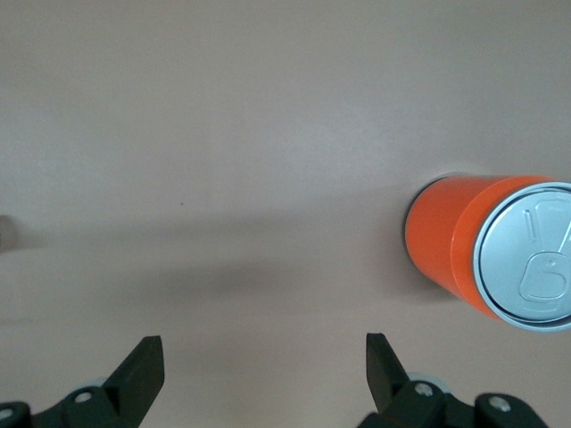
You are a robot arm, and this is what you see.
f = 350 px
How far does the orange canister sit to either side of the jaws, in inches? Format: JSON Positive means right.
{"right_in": 9.1}
